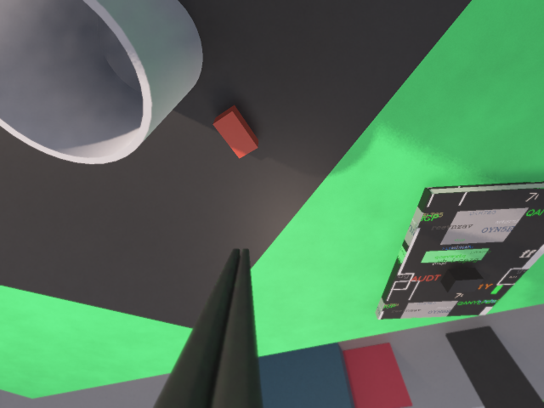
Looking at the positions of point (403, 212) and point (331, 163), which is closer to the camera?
point (331, 163)

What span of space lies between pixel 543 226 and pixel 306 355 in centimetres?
194.4

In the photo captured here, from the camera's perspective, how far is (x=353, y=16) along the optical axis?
158 mm

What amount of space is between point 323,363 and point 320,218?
1.913 metres

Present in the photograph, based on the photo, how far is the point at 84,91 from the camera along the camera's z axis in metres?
0.141

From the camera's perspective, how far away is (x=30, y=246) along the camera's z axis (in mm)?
283

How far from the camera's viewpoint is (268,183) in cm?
23.5

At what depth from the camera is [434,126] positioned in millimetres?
204

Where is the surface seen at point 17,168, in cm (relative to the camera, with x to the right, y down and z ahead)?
(-22.7, -3.1, 22.1)

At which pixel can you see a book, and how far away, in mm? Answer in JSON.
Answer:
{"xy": [462, 240], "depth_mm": 273}

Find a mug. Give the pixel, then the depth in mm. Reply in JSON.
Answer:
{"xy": [92, 74], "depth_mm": 151}

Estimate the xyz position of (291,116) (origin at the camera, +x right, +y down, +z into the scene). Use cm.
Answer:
(1.6, -6.9, 19.7)

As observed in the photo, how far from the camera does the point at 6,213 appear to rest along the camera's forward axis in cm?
25.2

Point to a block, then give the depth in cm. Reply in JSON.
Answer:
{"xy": [236, 132], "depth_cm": 18.9}

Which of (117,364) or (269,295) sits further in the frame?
(117,364)

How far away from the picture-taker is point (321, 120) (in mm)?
199

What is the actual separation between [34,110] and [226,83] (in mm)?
111

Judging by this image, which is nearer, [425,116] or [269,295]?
[425,116]

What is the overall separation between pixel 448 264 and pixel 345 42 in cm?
27.8

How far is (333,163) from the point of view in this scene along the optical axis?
0.733ft
